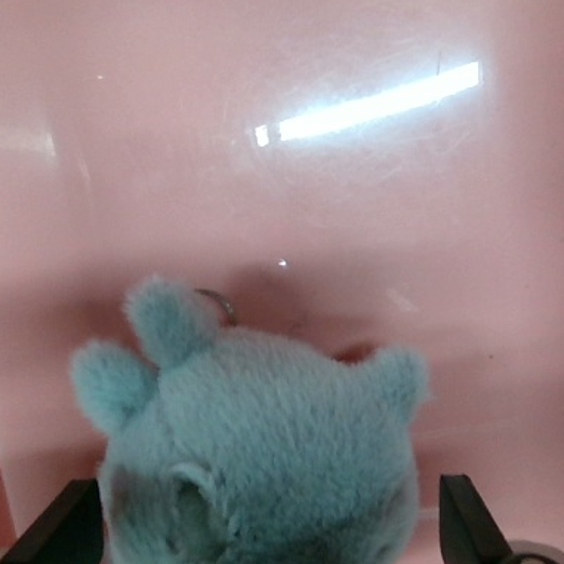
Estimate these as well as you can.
The teal plush toy lies at roughly 13 cm from the camera.
As shown by the wrist cam, the gripper reaches the teal plush toy in aim by moving up.
